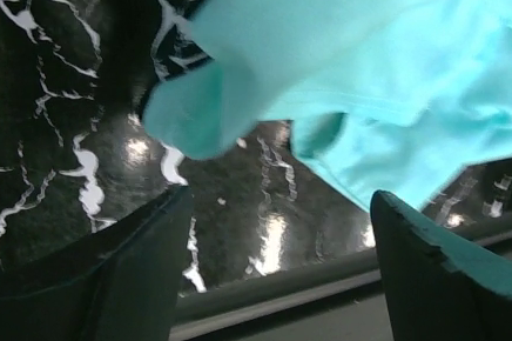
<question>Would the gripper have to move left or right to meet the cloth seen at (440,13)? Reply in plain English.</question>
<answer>With the gripper as reference, the cloth sits to the right.</answer>
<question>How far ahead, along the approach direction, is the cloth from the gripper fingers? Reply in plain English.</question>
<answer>Along where the gripper points, the separation between its tips and the cloth is 8.4 centimetres.</answer>
